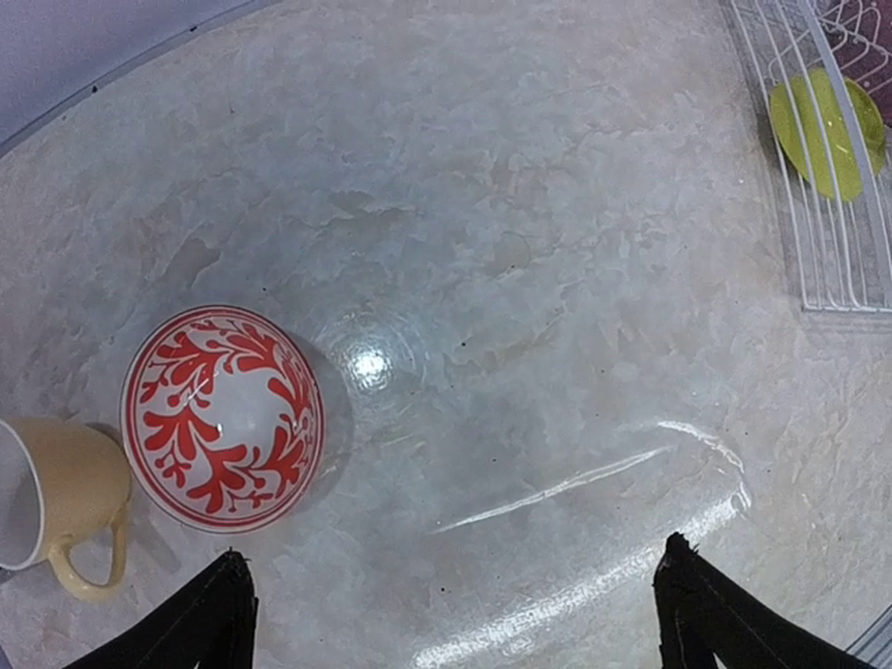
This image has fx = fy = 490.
(1) If a vertical line through the gripper splits the frame and I delete the piece lacking the mug, is it the left or right piece that gets deleted? Answer in JSON.
Solution: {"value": "right"}
(2) Seen from the wrist camera, if the gripper carried a box over to the mug, which way would the gripper move, right or left? Answer in JSON.
Solution: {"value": "left"}
